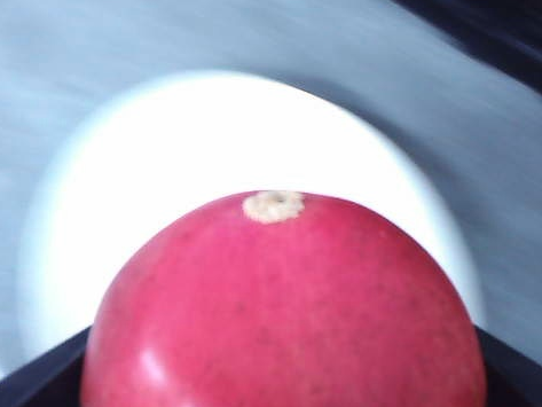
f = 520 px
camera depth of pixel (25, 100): 29.5 cm.
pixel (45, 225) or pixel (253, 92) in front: Pixel (253, 92).
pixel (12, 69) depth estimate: 29.9 cm.
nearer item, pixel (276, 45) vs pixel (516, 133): Pixel (516, 133).
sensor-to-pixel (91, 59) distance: 28.1 cm.
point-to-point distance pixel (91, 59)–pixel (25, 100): 4.7 cm.
